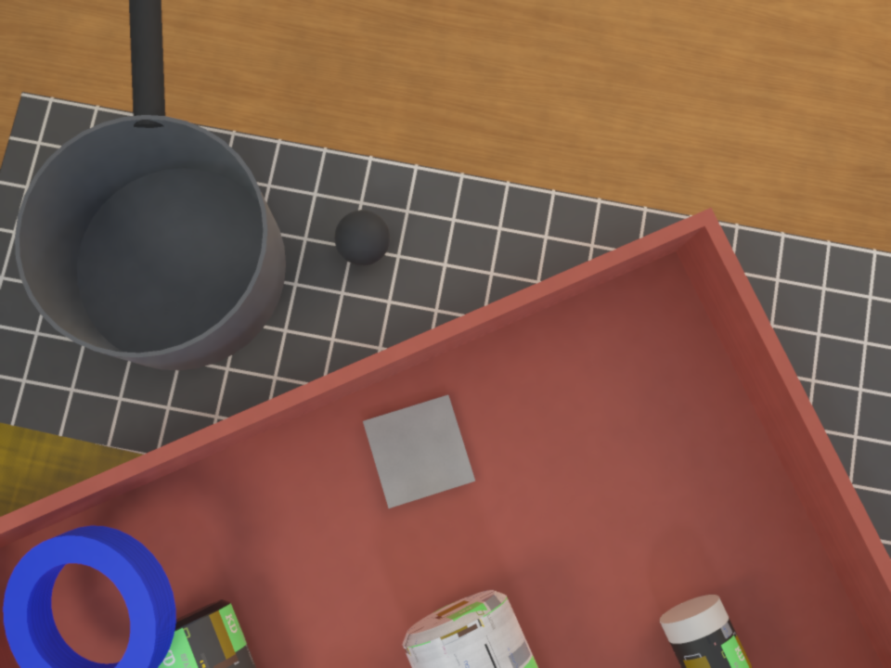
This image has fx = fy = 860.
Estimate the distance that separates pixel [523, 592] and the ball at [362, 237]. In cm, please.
29.0 centimeters.
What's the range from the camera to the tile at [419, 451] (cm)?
65.0 centimeters.
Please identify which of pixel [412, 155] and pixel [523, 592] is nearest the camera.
Pixel [523, 592].
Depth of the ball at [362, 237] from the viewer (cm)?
64.2 centimeters.
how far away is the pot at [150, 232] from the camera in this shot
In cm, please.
67.8 centimeters.
